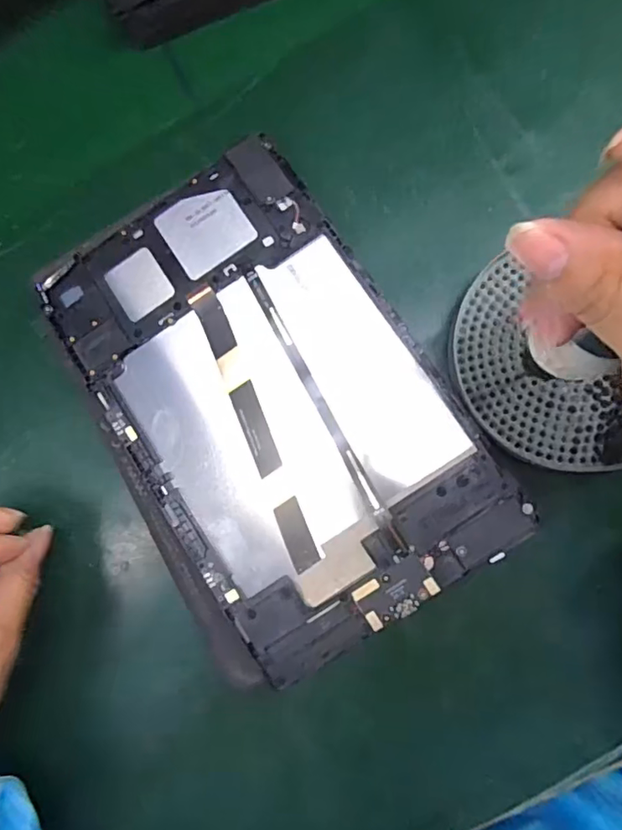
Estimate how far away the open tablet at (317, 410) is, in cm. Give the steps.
Opposite edges: (139, 207), (405, 619)
Real size ~ 25.0 cm
Size in the image = sqrt((405 - 139)**2 + (619 - 207)**2) = 490 px
Focal length ~ 560 px
Depth = focal length * real size / size in the image = 560 * 25.0 / 490 = 28.6 cm
